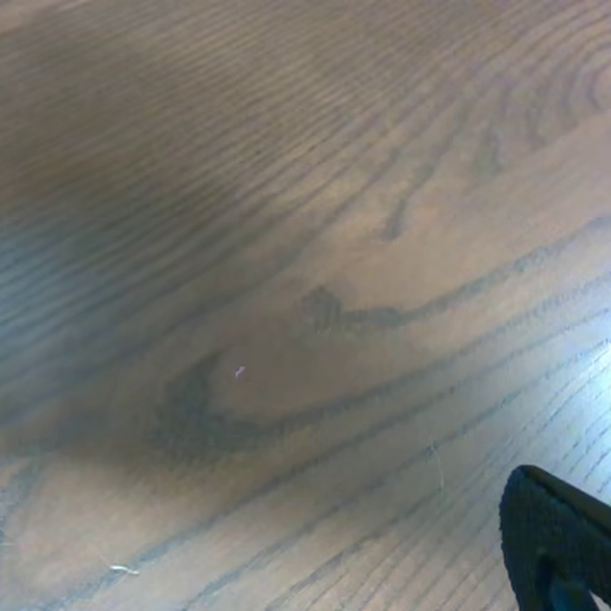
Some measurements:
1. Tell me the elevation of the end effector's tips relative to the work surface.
4.7 inches
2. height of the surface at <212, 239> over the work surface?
0.0 inches
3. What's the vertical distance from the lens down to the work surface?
8.6 inches
